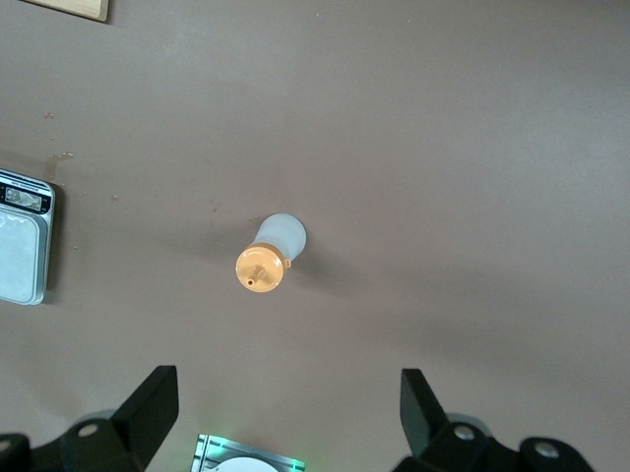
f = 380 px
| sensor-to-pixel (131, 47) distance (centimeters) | 52.2 |
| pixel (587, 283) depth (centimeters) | 54.9 |
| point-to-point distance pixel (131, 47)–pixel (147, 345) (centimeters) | 45.7 |
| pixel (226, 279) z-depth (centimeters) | 59.2 |
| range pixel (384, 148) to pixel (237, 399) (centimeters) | 47.3 |
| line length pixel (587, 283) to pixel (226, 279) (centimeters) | 53.5 |
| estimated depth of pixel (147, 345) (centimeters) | 63.1 |
